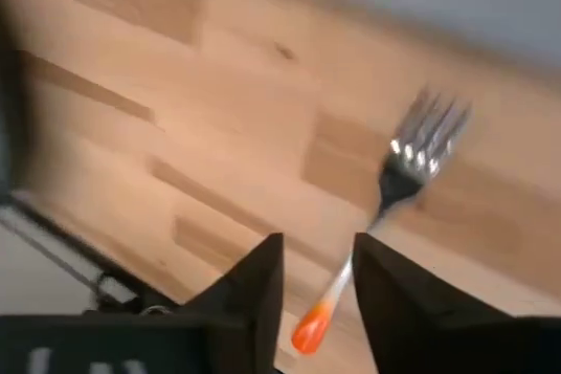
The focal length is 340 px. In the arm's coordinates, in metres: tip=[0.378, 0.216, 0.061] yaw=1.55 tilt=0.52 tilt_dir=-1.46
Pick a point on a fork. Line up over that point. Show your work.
Fork: pixel (407, 172)
Spot straight below the gripper: (377, 183)
Gap right in the picture ≈ 0.012 m
Gap up in the picture ≈ 0.007 m
Picture right, in the arm's axes = (cos(yaw), sin(yaw)) = (cos(1.55), sin(1.55)) = (0.021, 1.000)
Picture up, in the arm's axes = (-sin(yaw), cos(yaw)) = (-1.000, 0.021)
Move = gap right × picture right + gap up × picture up = 0.012 × (0.021, 1.000) + 0.007 × (-1.000, 0.021) = (-0.007, 0.012) m
New position = tip + move = (0.378, 0.216) + (-0.007, 0.012) = (0.371, 0.228) m
Length of the move = √((-0.007)² + 0.012²) = 0.014 m
Already lined up (within 0.02 m)? 0.014 < 0.02, so yes
